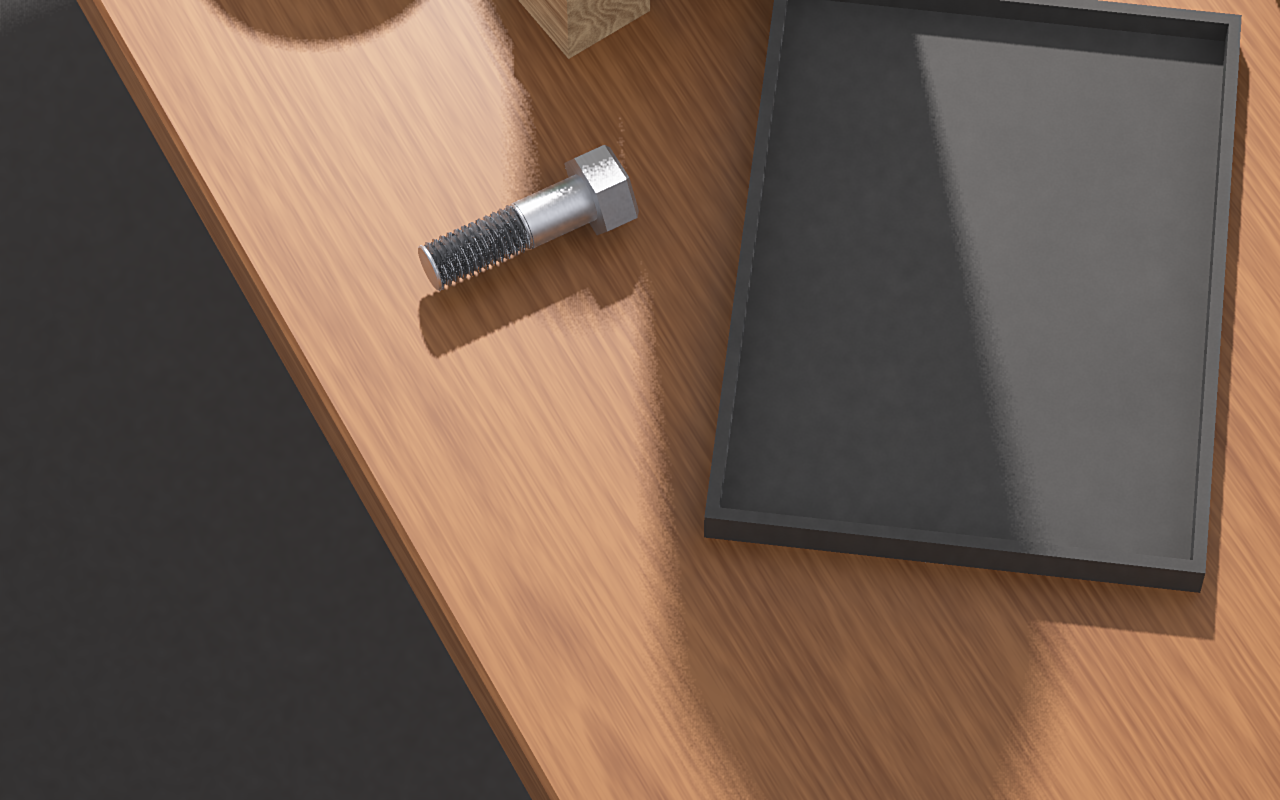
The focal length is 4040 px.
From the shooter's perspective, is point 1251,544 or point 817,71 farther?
point 817,71

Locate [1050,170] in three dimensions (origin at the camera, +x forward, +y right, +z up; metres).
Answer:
(1.280, 0.130, 0.073)

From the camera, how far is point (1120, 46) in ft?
4.28

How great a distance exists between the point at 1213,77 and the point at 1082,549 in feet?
0.60

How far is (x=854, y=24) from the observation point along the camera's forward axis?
4.292 feet

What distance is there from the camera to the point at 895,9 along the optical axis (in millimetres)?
1311

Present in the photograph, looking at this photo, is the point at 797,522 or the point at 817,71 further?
the point at 817,71

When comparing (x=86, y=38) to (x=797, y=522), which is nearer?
(x=797, y=522)

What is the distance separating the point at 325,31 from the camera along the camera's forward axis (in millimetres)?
1311

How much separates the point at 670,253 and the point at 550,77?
7.7cm

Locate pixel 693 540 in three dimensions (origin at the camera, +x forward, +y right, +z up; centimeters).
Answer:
(121.9, 1.6, -4.2)

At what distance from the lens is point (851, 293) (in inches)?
49.53

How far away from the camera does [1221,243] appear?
4.118 feet

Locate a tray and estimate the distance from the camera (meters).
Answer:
(983,287), 1.259 meters

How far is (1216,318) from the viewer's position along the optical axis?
4.074ft

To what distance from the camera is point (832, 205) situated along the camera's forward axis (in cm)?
127.4

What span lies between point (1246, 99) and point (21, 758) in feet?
3.04

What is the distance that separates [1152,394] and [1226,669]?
3.68 inches
